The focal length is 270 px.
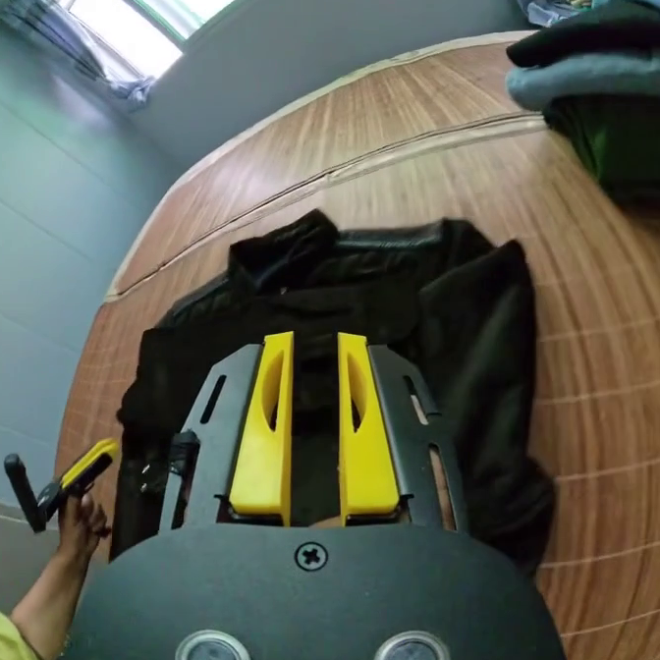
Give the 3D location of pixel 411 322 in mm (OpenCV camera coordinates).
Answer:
(79, -8, 259)

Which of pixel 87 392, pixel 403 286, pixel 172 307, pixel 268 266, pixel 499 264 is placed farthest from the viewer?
pixel 87 392

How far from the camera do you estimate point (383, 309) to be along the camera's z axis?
277 mm

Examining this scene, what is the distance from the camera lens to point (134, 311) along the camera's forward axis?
722 millimetres

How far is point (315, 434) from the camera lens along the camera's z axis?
0.254 m

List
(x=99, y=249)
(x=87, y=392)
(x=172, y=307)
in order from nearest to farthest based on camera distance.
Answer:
1. (x=172, y=307)
2. (x=87, y=392)
3. (x=99, y=249)

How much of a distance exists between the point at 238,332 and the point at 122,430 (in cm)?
44.0

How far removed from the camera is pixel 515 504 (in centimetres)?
14.1

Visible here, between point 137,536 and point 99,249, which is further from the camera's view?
point 99,249

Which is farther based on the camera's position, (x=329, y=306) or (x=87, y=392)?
(x=87, y=392)

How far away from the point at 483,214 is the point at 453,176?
0.316ft

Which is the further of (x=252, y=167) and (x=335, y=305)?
(x=252, y=167)

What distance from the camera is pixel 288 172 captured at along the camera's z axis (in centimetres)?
60.0

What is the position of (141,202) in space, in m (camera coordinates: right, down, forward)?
(-1.374, -0.968, 1.616)

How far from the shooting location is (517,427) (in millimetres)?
162

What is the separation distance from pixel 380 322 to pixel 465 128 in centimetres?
41.9

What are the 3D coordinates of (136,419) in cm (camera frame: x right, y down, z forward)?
(-33.1, 14.9, 37.8)

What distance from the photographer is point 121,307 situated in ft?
2.658

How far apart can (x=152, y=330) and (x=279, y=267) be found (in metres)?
0.326

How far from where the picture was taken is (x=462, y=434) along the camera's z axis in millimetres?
185

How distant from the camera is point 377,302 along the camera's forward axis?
0.286 metres

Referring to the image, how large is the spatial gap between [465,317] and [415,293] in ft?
0.192

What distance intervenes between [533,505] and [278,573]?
7.65 inches
